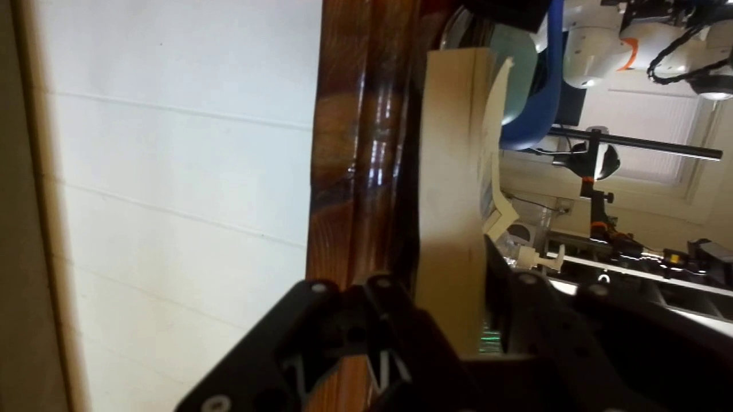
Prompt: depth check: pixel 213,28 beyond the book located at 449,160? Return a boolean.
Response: True

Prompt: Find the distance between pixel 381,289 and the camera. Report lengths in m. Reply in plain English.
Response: The estimated depth of pixel 381,289 from the camera is 0.124 m.

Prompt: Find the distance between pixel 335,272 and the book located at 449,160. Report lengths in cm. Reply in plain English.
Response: The 3D distance between pixel 335,272 and the book located at 449,160 comes to 8.0 cm.

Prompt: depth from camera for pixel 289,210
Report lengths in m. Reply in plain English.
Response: The camera sees pixel 289,210 at a depth of 0.295 m.

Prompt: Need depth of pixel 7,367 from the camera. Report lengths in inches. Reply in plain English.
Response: Pixel 7,367 sits 14.9 in from the camera.

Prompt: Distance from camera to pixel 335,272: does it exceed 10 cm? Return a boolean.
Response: True

